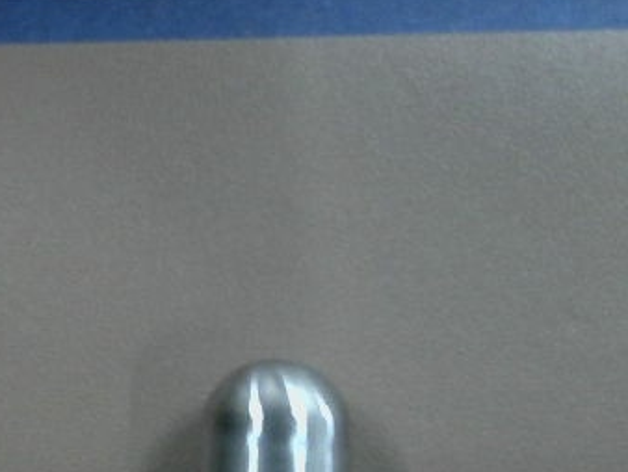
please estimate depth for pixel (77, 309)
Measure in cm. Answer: 15.2 centimeters
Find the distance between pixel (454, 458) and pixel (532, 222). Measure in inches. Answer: 1.8 inches
